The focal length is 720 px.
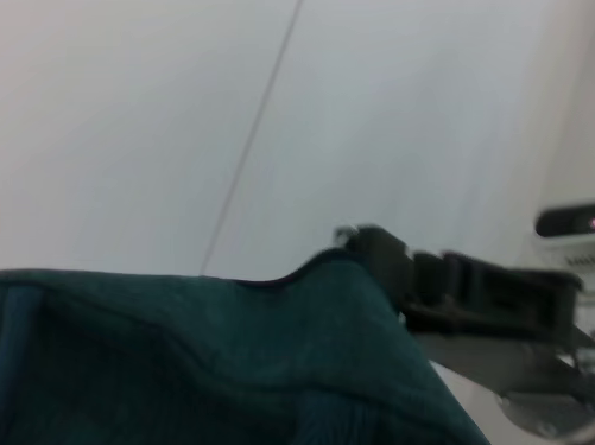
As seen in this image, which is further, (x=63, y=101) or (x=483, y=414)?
(x=483, y=414)

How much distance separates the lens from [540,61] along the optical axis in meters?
1.31

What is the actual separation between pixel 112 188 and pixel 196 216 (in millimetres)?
103

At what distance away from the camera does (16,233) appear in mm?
486

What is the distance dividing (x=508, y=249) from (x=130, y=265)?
1.02m

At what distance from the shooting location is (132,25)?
20.61 inches

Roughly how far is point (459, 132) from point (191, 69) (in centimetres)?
58.6

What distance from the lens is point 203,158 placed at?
620 millimetres

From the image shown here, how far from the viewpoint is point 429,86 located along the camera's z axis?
952 millimetres

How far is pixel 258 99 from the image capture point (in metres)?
0.66

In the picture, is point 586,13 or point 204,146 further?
point 586,13

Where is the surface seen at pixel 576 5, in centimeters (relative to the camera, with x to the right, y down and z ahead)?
(53.0, -41.3, 140.6)

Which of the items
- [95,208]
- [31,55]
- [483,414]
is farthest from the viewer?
[483,414]

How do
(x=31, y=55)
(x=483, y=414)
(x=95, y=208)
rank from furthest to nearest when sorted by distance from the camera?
(x=483, y=414), (x=95, y=208), (x=31, y=55)

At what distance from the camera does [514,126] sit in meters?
1.29

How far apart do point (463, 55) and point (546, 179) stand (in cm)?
63.5

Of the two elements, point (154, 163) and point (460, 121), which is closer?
point (154, 163)

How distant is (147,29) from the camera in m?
0.54

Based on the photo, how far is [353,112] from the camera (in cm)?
80.7

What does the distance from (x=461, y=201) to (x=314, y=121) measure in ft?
1.57

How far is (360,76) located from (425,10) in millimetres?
158

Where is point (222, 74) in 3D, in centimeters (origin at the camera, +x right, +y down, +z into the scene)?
(-6.3, -12.5, 61.3)

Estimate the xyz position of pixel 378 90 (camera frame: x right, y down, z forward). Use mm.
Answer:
(93, -152, 842)
